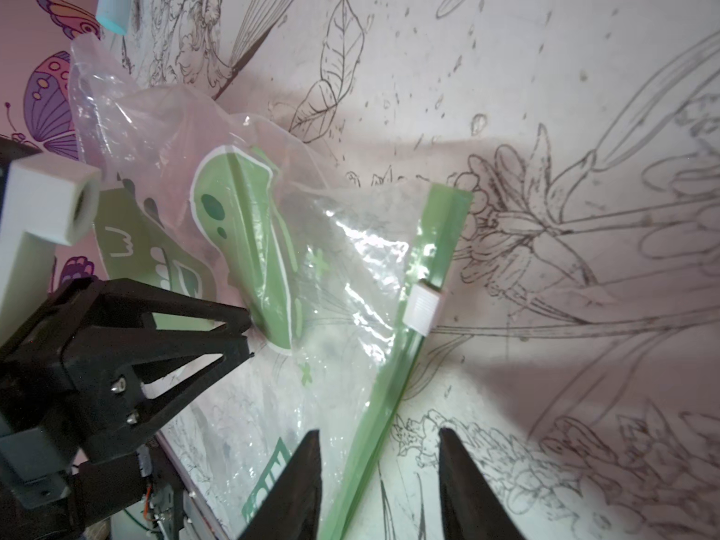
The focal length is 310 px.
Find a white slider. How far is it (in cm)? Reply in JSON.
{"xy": [422, 309], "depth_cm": 9.9}
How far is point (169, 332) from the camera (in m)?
0.165
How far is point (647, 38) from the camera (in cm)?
7.8
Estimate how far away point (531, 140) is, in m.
0.097
